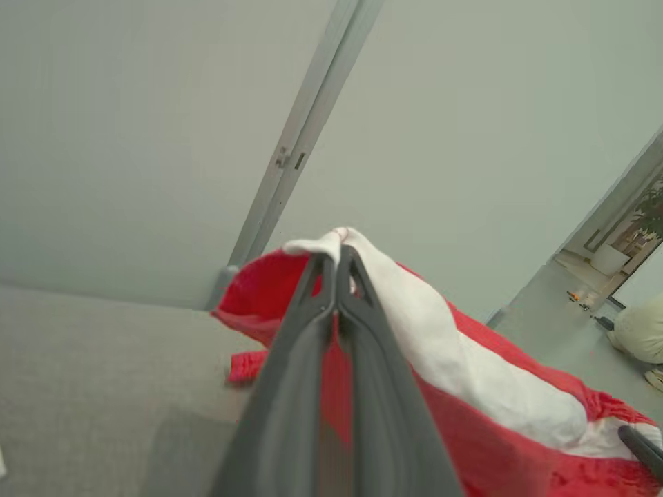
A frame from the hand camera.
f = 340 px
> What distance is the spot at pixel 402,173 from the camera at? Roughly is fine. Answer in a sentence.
Measured from the camera, the spot at pixel 402,173 is 26 in away.
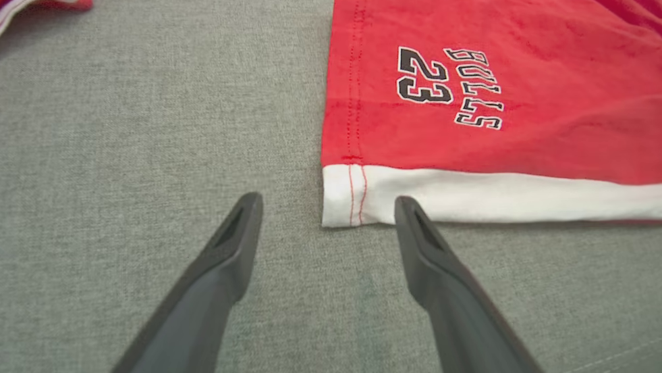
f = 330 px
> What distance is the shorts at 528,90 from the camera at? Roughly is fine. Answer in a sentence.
Measured from the camera, the shorts at 528,90 is 8 in away.
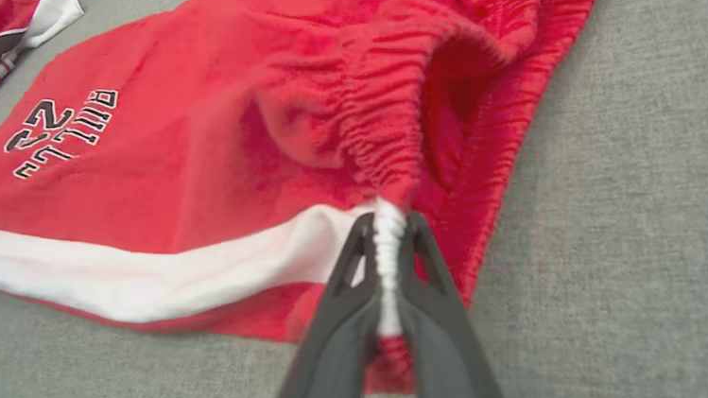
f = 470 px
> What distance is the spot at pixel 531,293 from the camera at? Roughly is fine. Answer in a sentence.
Measured from the camera, the spot at pixel 531,293 is 5 in away.
